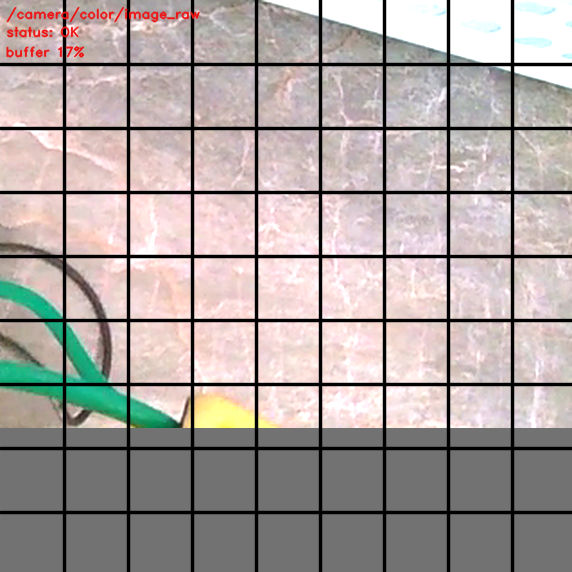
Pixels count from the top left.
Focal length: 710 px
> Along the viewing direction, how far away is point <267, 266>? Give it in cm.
16.9 centimetres
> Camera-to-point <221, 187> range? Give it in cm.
16.5 centimetres
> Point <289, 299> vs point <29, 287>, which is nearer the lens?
Point <29, 287>
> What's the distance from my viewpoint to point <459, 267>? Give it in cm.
19.4 centimetres
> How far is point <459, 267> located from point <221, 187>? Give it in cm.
6.9 centimetres
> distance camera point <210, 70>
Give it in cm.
16.6 centimetres
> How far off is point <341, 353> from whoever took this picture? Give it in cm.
17.7 centimetres
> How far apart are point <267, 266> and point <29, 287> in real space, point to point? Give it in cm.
5.6 centimetres
